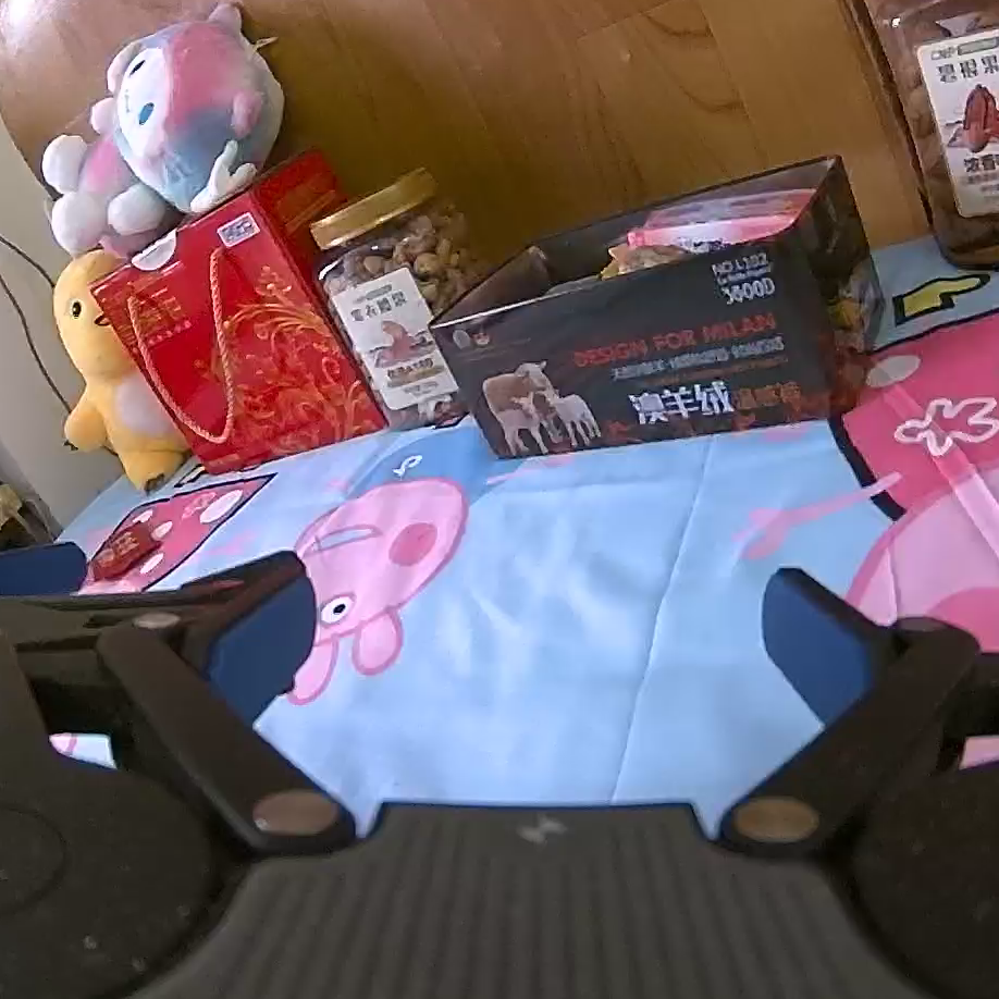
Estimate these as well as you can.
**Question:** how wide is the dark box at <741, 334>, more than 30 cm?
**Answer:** no

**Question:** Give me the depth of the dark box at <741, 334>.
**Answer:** Somewhere near 33.2 cm.

